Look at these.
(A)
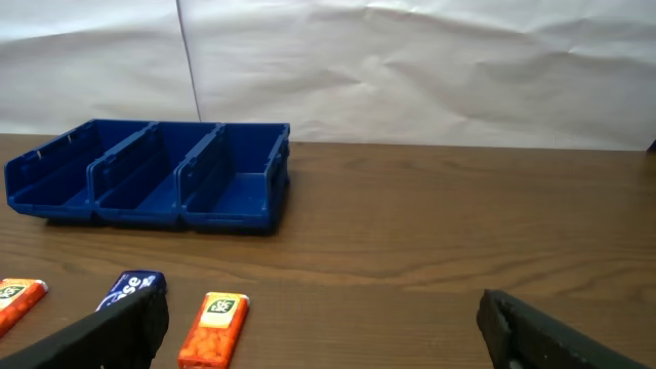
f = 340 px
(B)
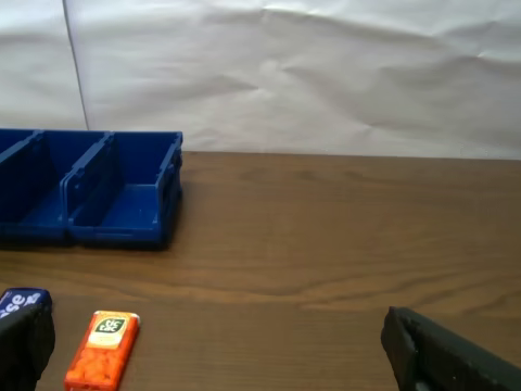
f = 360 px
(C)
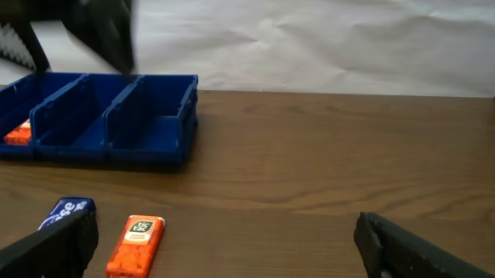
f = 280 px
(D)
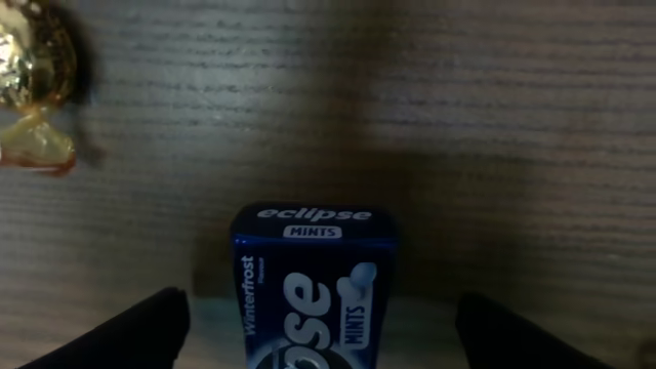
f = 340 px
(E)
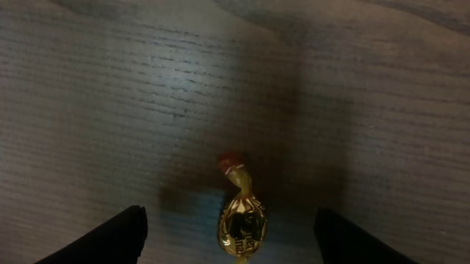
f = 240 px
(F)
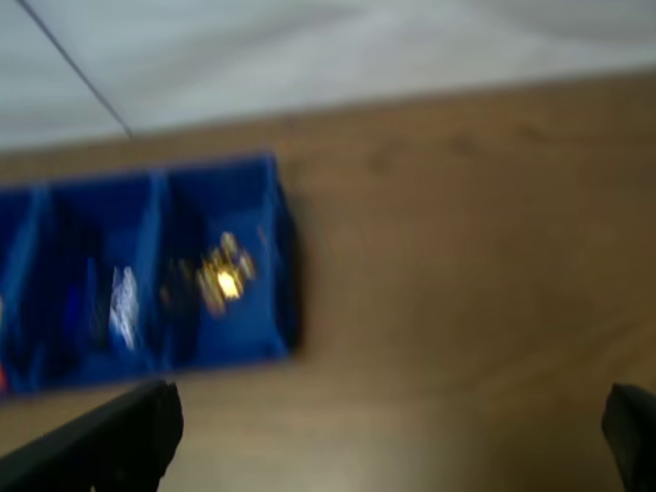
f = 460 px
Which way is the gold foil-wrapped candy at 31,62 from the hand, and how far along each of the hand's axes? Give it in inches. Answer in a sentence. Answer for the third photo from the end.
The three-part move needed to put the fingertips on the gold foil-wrapped candy at 31,62 is 2.5 in left, 2.5 in up and 0.1 in forward.
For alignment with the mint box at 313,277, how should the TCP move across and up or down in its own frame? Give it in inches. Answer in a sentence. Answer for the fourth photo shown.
The planar move that aligns the end effector with the mint box at 313,277 is 0.1 in left and 0.9 in up.
